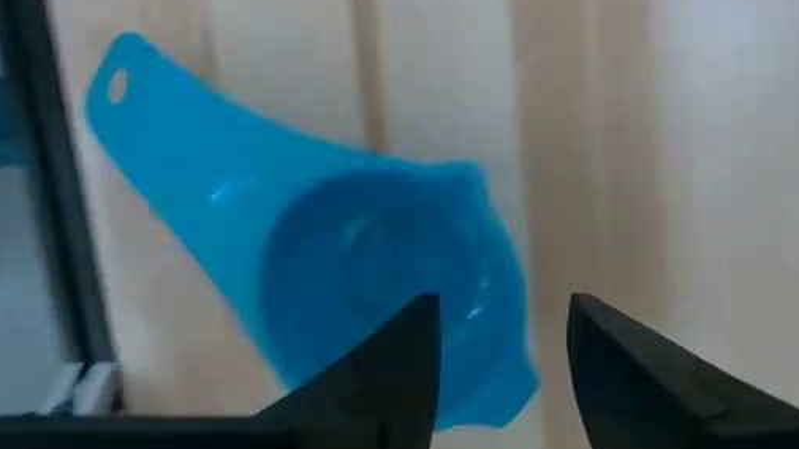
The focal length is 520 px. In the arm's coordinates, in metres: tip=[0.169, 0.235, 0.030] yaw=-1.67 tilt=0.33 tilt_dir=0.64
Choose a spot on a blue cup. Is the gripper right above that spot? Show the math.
Blue cup: at (328, 228)
Going straight down, the gripper lands at: (514, 304)
Error right in the image ≈ -0.044 m
Error up in the image ≈ 0.017 m
Image right, in the arm's axes = (cos(yaw), sin(yaw)) = (cos(-1.67), sin(-1.67)) = (-0.099, -0.995)
Image up, in the arm's axes = (-sin(yaw), cos(yaw)) = (0.995, -0.099)
Move = error right · image right + error up · image up = -0.044 · (-0.099, -0.995) + 0.017 · (0.995, -0.099) = (0.021, 0.042) m
Target = tip + move = (0.169, 0.235) + (0.021, 0.042) = (0.190, 0.277) m
Distance to move = √(0.021² + 0.042²) = 0.047 m
Lined up (within 0.02 m)? 0.047 ≥ 0.02, so no
